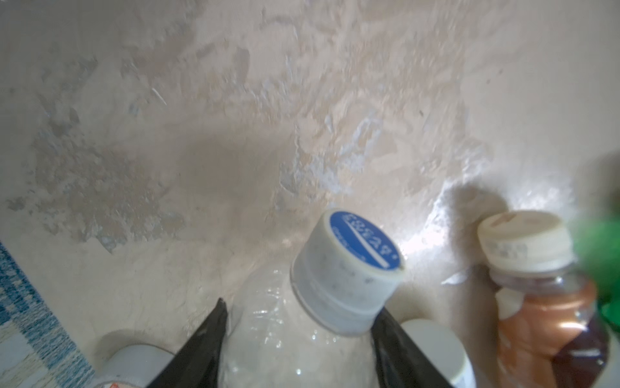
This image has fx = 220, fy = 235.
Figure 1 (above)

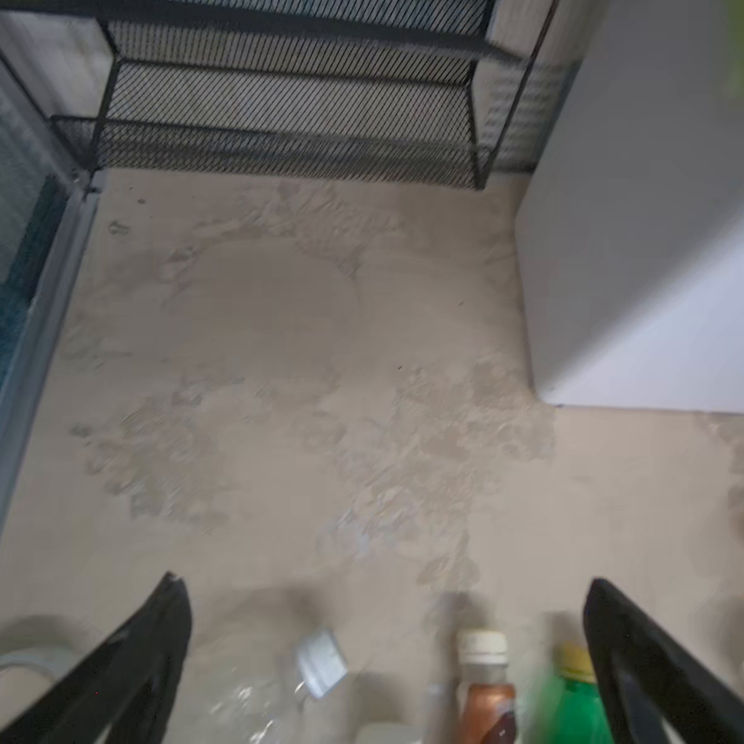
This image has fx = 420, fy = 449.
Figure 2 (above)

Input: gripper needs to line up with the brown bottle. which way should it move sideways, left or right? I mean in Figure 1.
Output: right
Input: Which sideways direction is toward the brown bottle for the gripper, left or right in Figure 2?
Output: right
